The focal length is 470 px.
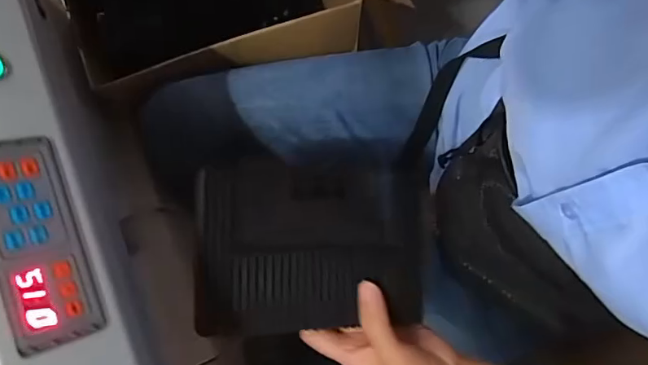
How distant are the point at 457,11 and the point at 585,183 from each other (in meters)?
0.94

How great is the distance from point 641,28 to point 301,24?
0.36m

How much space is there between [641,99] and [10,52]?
348mm

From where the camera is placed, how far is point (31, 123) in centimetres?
27.5

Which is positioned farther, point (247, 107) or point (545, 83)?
point (247, 107)

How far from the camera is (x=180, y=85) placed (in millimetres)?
510

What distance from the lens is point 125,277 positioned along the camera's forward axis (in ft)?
0.94

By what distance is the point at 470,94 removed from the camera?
1.680 ft

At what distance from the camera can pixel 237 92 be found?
19.98 inches

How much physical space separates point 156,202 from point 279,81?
0.23 m

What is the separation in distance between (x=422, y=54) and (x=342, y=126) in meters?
0.13

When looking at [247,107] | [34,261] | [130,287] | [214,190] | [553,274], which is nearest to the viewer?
[34,261]

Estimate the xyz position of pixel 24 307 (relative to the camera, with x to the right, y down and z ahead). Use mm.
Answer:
(-153, 64, 241)

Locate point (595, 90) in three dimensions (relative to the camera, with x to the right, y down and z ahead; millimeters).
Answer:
(146, -49, 253)

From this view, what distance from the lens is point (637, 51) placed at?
230 millimetres

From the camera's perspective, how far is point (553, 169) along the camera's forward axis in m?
0.29

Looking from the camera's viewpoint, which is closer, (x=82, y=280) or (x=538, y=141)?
(x=82, y=280)

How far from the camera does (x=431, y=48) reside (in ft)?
1.95

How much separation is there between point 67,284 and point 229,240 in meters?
0.12

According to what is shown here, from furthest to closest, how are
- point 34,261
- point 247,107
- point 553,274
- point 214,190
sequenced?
point 247,107 → point 553,274 → point 214,190 → point 34,261

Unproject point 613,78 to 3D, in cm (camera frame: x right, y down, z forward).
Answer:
(14.9, -5.3, 24.2)

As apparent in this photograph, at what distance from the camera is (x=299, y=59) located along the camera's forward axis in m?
0.56

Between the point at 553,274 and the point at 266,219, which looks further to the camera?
the point at 553,274
